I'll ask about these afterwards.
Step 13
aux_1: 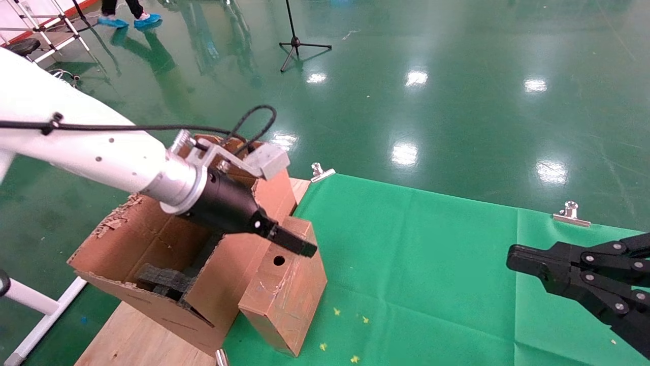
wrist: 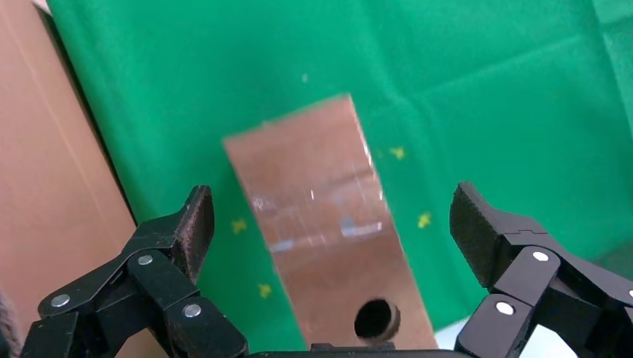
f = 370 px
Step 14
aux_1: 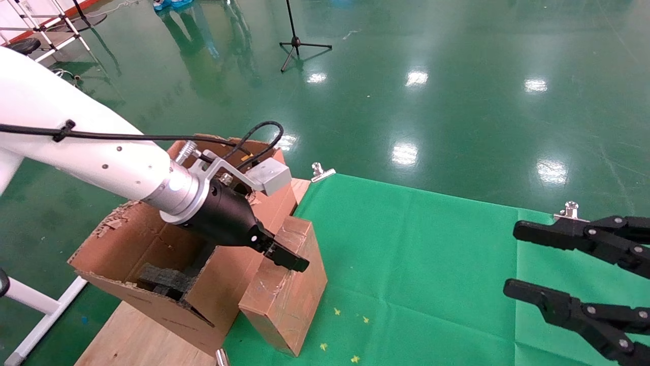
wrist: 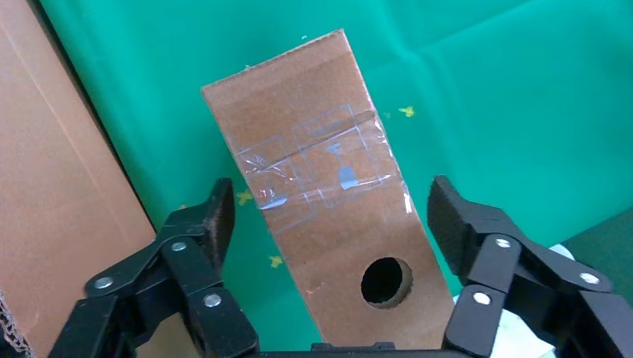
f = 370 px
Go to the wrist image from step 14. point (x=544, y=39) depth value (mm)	369
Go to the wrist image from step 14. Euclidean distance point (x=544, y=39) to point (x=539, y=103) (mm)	62
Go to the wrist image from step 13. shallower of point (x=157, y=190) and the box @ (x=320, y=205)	box @ (x=320, y=205)
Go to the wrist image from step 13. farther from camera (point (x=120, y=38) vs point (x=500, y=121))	point (x=500, y=121)
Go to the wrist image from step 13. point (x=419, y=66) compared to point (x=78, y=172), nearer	point (x=78, y=172)
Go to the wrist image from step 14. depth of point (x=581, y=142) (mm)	394
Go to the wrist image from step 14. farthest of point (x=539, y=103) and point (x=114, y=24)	point (x=539, y=103)
